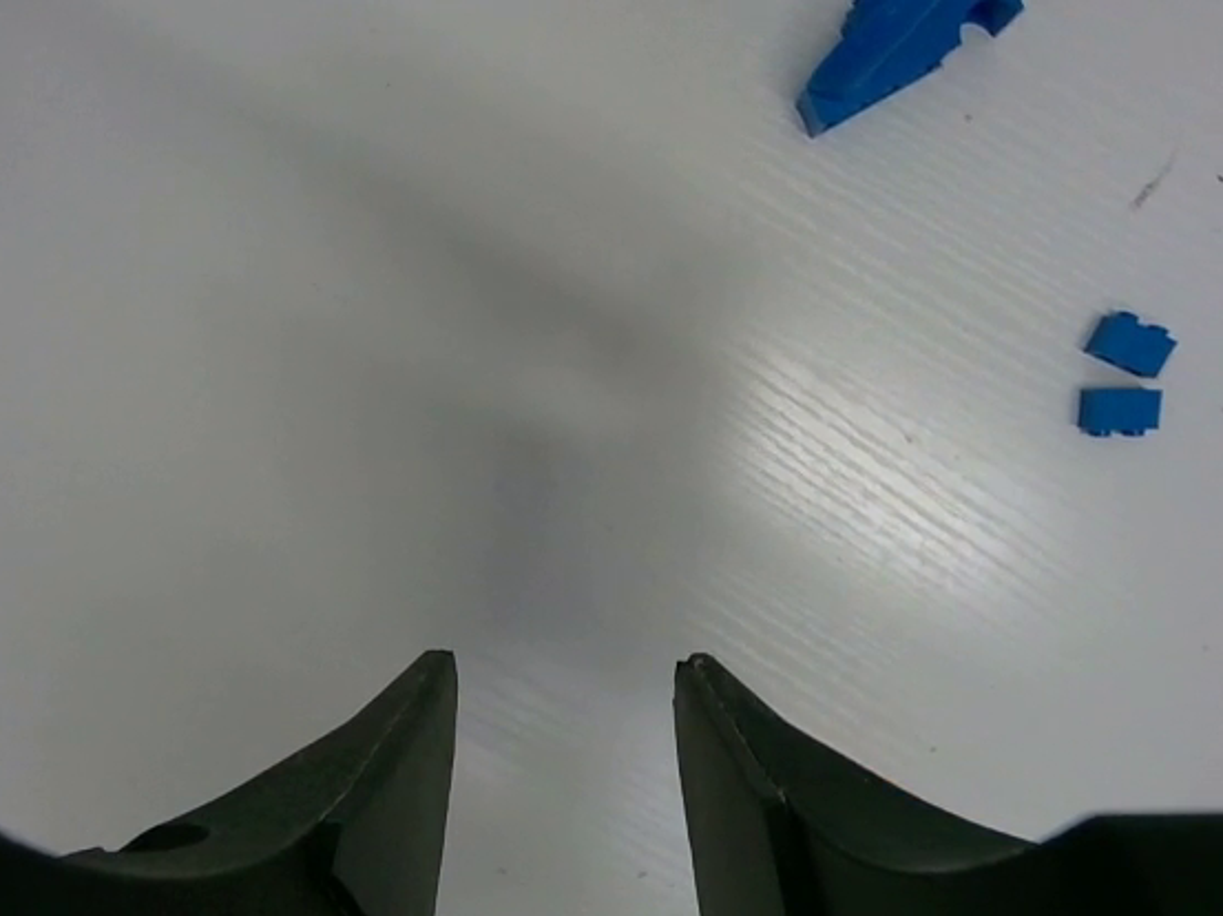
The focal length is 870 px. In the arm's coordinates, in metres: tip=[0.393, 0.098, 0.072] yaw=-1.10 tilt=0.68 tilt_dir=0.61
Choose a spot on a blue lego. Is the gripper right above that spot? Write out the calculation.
Blue lego: pixel (1131, 344)
Spot straight below the gripper: (604, 560)
Offset right in the image ≈ 0.128 m
Offset up in the image ≈ 0.056 m
Image right, in the arm's axes = (cos(yaw), sin(yaw)) = (cos(-1.10), sin(-1.10)) = (0.454, -0.891)
Image up, in the arm's axes = (-sin(yaw), cos(yaw)) = (0.891, 0.454)
Move = offset right · image right + offset up · image up = 0.128 · (0.454, -0.891) + 0.056 · (0.891, 0.454) = (0.108, -0.089) m
New position = tip + move = (0.393, 0.098) + (0.108, -0.089) = (0.501, 0.009) m
Distance to move = √(0.108² + (-0.089)²) = 0.140 m
Lined up (within 0.02 m)? 0.140 ≥ 0.02, so no
